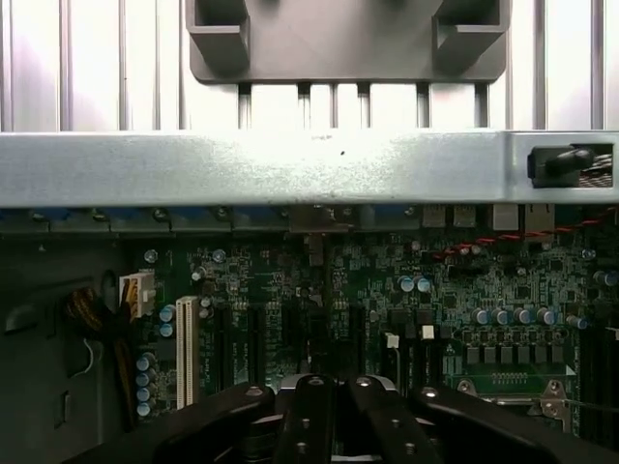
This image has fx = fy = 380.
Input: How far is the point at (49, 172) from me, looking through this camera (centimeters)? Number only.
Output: 8.3
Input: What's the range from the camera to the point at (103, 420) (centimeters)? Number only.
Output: 20.8
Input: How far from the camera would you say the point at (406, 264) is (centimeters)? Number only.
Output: 23.4
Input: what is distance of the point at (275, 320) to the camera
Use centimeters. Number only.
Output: 23.3
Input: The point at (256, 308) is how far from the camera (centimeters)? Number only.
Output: 23.0
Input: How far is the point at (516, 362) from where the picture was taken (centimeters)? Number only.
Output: 22.8
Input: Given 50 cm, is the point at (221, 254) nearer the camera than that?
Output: Yep.
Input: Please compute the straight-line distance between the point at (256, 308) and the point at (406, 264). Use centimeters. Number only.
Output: 9.5
